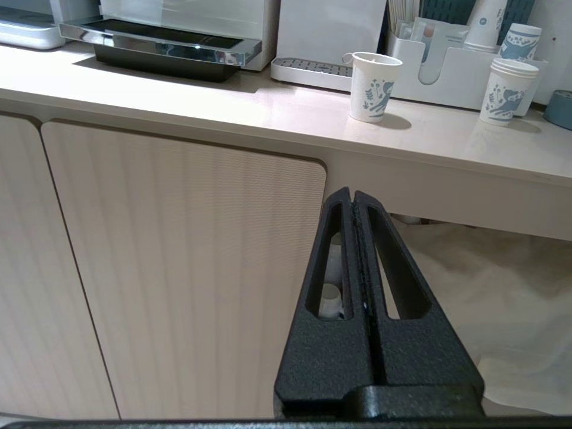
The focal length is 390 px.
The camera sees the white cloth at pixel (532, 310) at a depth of 75.6 cm.
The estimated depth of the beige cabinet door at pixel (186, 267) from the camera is 67.0 cm.
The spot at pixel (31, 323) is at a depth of 80.9 cm.
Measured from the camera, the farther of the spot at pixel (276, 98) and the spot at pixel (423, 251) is the spot at pixel (423, 251).
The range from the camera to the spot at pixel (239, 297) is 69.6 cm.
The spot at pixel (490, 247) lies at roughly 80.7 cm from the camera.
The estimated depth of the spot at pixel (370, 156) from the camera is 52.7 cm.
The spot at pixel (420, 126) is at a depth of 60.4 cm.
